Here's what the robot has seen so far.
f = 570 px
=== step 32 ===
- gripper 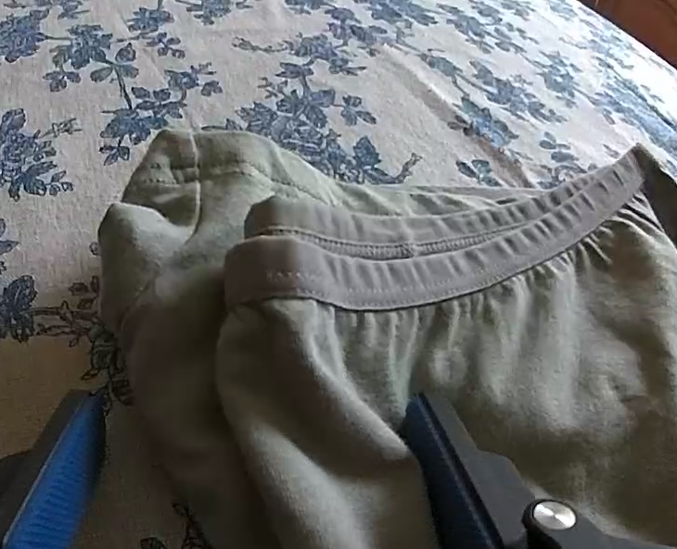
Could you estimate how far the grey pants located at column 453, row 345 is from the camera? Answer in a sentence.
It's 135 millimeters away.

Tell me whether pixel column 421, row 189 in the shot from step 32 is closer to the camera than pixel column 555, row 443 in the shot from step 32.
no

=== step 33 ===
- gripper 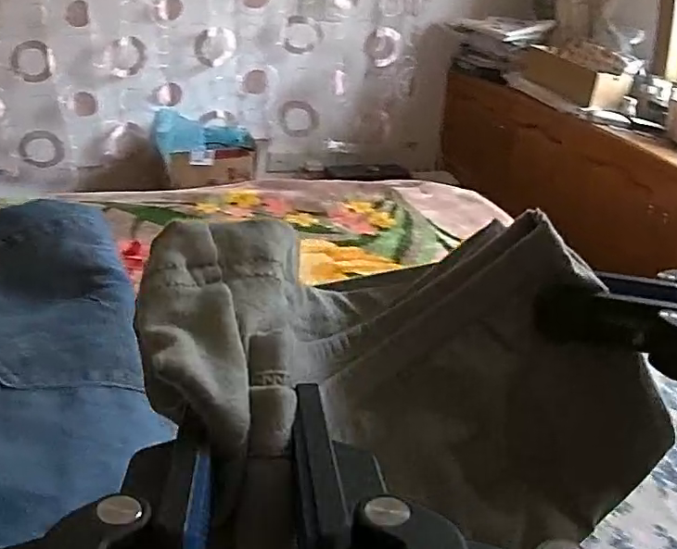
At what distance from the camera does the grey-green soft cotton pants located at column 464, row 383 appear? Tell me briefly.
Roughly 154 millimeters from the viewpoint.

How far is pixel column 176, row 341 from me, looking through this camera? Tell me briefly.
Looks like 111 millimeters.

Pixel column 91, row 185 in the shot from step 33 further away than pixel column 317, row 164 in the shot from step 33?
no

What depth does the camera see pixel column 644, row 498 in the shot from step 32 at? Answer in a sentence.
I'd say 118 millimeters.

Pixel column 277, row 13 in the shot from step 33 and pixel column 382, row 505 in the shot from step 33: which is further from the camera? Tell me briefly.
Farther: pixel column 277, row 13 in the shot from step 33

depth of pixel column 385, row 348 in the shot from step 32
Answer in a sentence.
It's 126 millimeters away.

